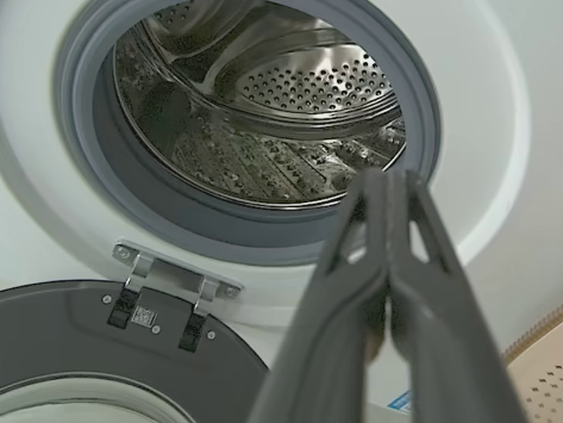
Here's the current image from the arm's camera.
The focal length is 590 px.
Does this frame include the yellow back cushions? No.
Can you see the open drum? Yes.
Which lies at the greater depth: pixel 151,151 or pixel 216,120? Pixel 216,120.
